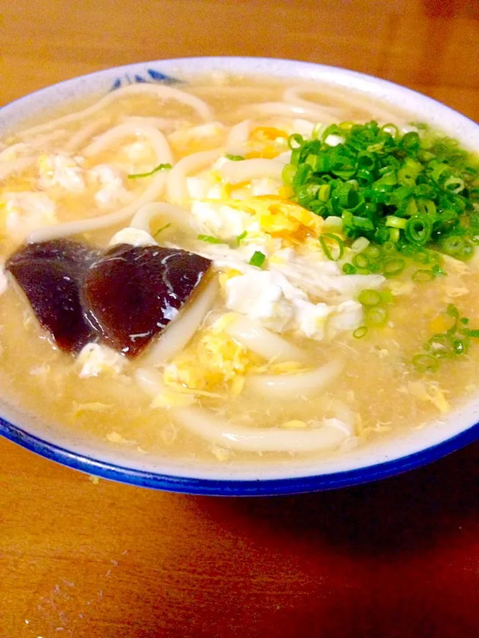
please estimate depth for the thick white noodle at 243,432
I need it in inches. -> About 9.1 in.
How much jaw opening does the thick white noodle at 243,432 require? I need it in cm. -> It's about 0.7 cm across.
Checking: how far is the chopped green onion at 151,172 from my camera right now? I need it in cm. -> Maybe 31.9 cm.
